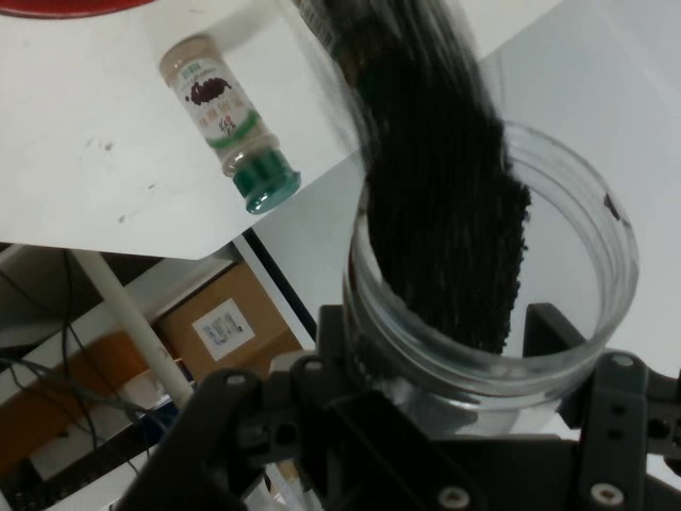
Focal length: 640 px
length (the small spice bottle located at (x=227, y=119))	10.7 centimetres
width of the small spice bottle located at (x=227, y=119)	3.3 centimetres
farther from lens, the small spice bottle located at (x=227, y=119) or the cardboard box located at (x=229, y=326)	The cardboard box
